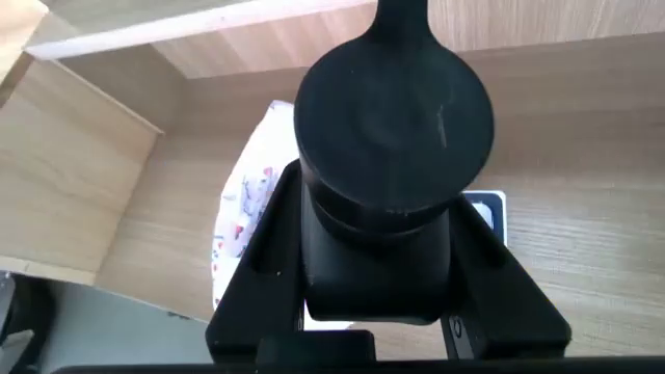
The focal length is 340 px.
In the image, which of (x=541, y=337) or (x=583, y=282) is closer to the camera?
(x=541, y=337)

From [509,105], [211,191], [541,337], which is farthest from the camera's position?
[211,191]

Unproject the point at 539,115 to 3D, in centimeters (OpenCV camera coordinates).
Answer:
(27.1, -9.0, 43.7)

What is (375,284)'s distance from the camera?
82mm

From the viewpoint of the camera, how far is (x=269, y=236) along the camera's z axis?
9.2 centimetres

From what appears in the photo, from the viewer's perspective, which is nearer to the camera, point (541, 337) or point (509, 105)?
point (541, 337)

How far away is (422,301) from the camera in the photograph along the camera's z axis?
3.24 inches

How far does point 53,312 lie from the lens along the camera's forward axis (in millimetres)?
1620

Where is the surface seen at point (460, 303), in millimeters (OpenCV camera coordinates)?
(31, 29, 81)

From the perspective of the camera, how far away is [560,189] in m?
0.399

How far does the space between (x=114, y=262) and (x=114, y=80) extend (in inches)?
13.23

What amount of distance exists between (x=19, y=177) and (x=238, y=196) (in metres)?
0.348

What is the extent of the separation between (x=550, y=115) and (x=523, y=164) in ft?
0.244

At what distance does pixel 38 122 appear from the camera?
1.768ft

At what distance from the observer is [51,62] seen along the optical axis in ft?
1.786

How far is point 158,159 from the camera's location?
2.236 feet

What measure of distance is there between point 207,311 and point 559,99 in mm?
571
